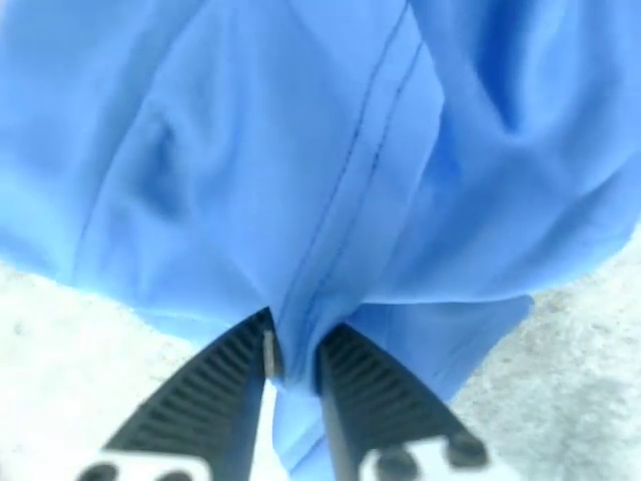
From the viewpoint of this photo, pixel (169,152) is 6.0 inches away.
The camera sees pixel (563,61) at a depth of 5.4 inches.
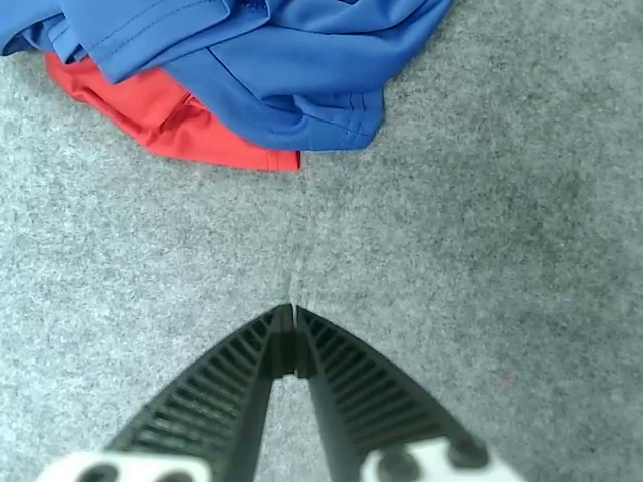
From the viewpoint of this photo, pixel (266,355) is 4.4 inches away.
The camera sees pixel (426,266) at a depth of 9.9 inches.
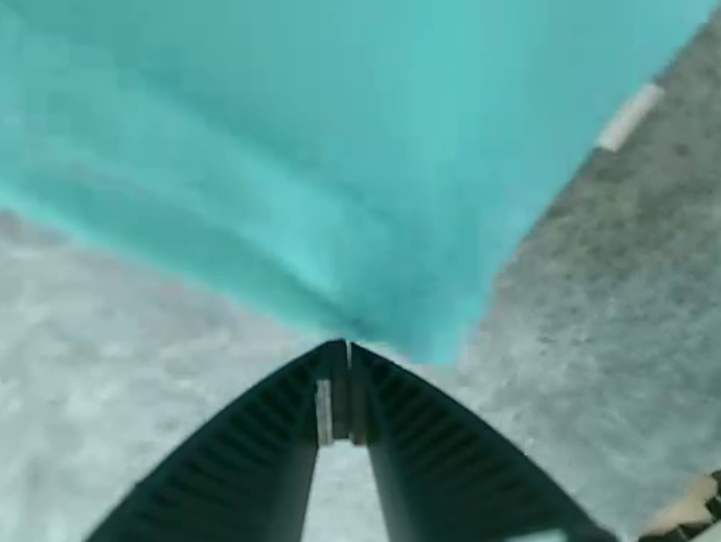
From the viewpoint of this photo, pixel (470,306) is 5.3 inches away.
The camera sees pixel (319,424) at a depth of 4.6 inches.
